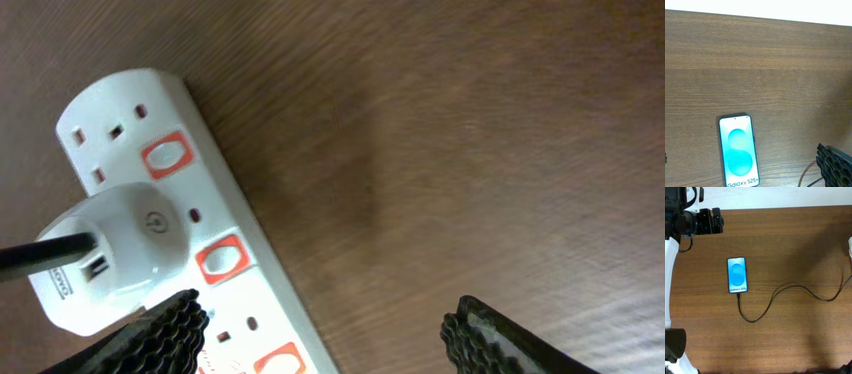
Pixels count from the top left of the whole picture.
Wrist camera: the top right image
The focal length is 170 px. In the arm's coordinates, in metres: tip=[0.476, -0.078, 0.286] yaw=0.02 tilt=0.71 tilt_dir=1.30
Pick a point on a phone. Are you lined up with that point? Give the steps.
Phone: at (740, 159)
Where the gripper would land, going straight down: (713, 136)
Offset right in the picture ≈ 0.061 m
Offset up in the picture ≈ -0.048 m
Picture right, in the arm's axes = (cos(yaw), sin(yaw)) = (cos(0.02), sin(0.02)) = (1.000, 0.020)
Picture up, in the arm's axes = (-sin(yaw), cos(yaw)) = (-0.020, 1.000)
Move = offset right * picture right + offset up * picture up = 0.061 * (1.000, 0.020) + (-0.048) * (-0.020, 1.000) = (0.062, -0.047) m
Target = tip + move = (0.476, -0.078) + (0.062, -0.047) = (0.538, -0.125) m
Distance to move = sqrt(0.062^2 + (-0.047)^2) = 0.078 m
Lined up (within 0.02 m)? 0.078 >= 0.02, so no
